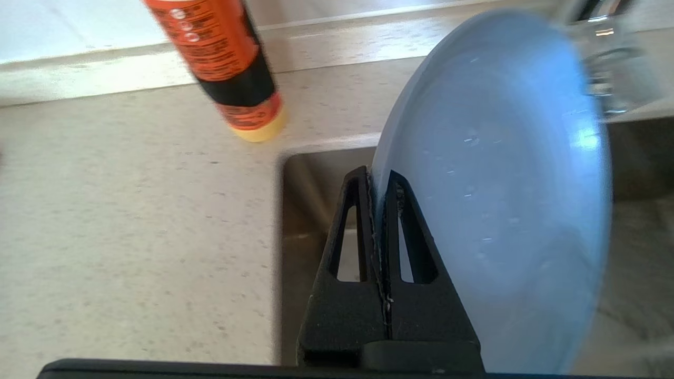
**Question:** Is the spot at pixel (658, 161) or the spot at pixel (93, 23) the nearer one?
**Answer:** the spot at pixel (93, 23)

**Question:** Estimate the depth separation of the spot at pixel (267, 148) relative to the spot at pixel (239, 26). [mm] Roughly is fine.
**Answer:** 78 millimeters

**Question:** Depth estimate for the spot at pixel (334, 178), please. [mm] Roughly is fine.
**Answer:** 327 millimeters

